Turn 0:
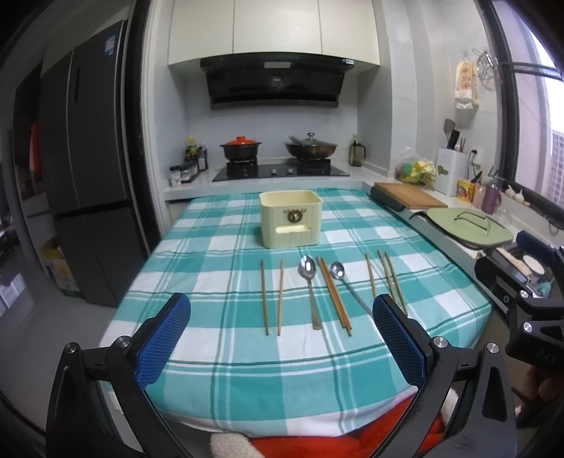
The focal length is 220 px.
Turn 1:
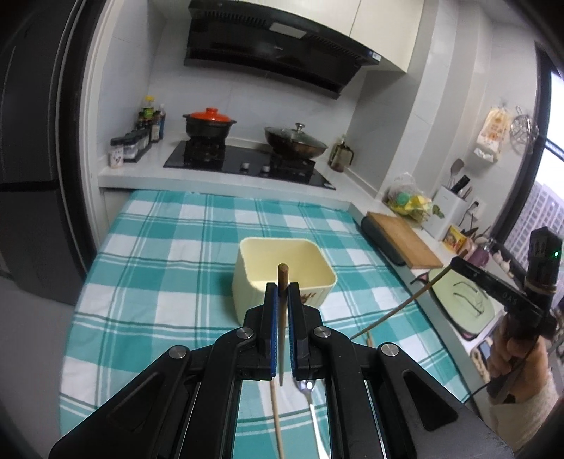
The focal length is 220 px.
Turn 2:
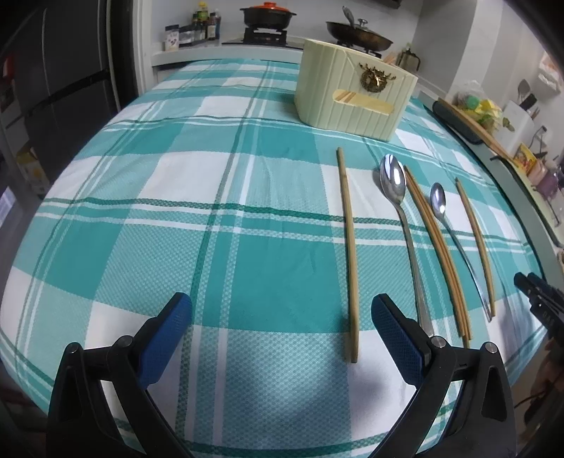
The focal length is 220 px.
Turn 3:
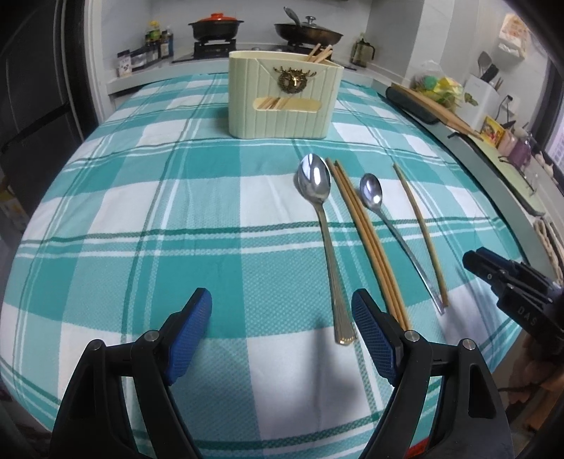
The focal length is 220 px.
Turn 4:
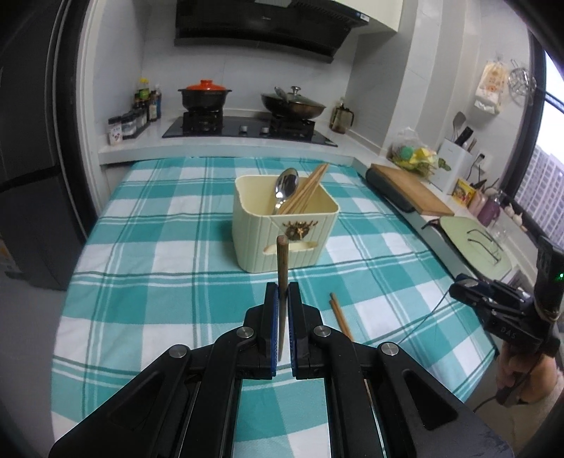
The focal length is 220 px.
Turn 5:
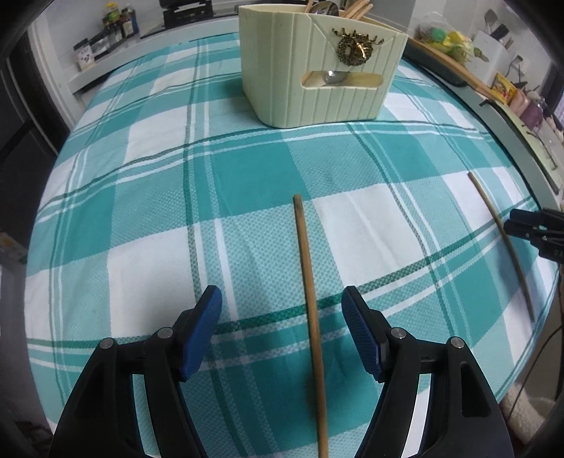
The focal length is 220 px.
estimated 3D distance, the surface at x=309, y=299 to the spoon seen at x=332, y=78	19.4 centimeters.
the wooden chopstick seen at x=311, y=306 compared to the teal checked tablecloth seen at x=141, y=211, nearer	The wooden chopstick.
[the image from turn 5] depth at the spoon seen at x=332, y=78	16.4 centimeters.
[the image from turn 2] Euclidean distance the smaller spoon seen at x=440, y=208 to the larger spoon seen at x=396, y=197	6.5 centimeters.
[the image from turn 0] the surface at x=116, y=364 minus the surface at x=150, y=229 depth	-93.4 centimeters.
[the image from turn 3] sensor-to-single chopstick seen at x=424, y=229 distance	22.1 centimeters.
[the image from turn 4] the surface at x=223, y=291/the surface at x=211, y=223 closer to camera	The surface at x=223, y=291.
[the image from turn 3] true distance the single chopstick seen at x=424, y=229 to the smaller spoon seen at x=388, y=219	5.3 centimeters.
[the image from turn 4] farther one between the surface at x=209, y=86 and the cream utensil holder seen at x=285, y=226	The surface at x=209, y=86.
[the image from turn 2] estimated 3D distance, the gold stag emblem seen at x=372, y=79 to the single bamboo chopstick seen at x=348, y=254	23.0 centimeters.
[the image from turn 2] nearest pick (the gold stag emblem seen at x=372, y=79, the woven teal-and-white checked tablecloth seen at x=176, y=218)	The woven teal-and-white checked tablecloth.
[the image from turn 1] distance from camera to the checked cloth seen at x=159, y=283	39.4 centimeters.
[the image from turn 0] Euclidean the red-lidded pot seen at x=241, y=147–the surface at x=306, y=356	111.3 centimeters.
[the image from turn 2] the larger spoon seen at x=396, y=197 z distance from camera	20.4 centimeters.
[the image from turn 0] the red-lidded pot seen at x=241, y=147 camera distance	114.5 centimeters.
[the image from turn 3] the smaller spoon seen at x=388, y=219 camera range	22.7 centimeters.
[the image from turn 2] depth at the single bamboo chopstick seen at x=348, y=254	16.1 centimeters.
